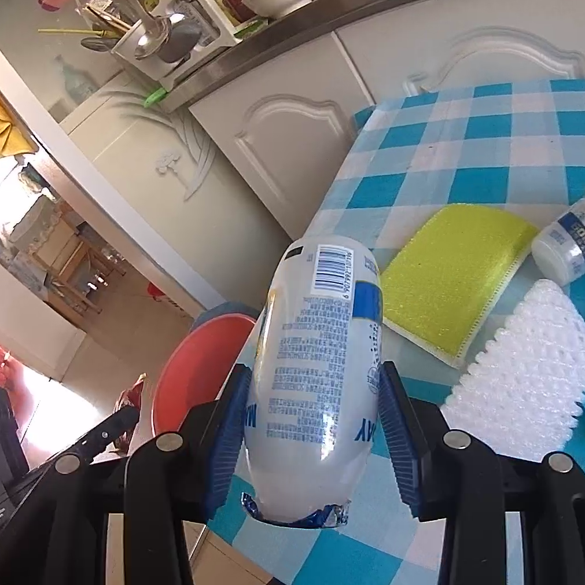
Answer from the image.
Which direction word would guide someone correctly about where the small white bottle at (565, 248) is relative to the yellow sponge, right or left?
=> right
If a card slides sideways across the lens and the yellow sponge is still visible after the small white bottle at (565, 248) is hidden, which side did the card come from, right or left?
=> right
